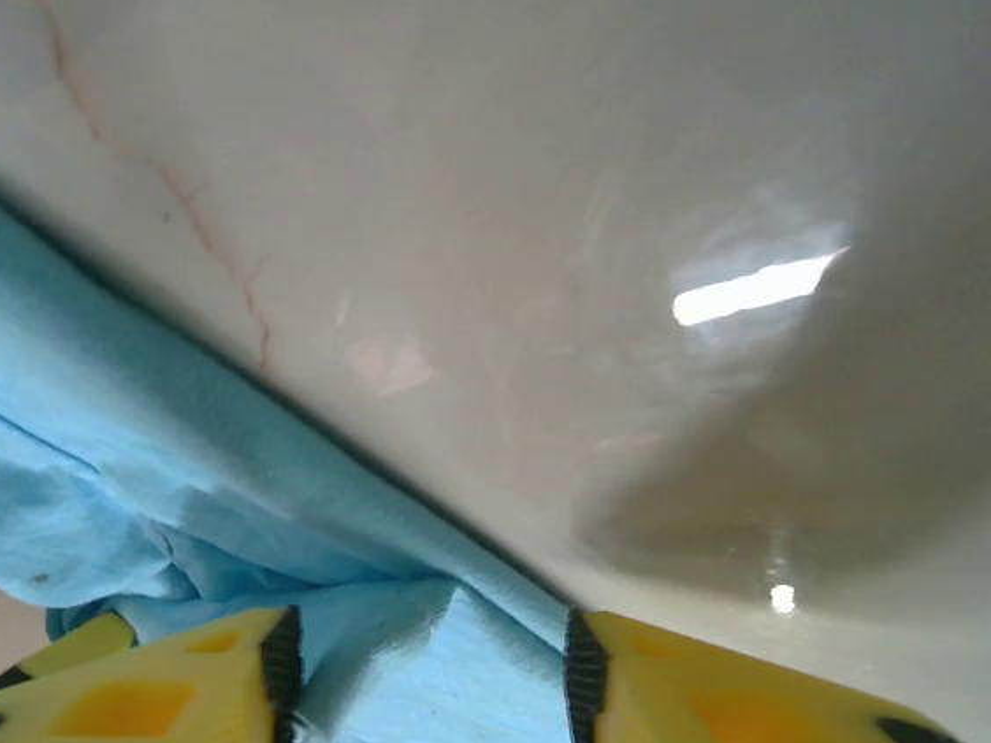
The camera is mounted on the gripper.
- the blue cloth at column 55, row 436 depth from viewpoint (centimetres): 11.3
- gripper lateral delta to the blue cloth at column 55, row 436 (centimetres; use signs: + is right): -6.3
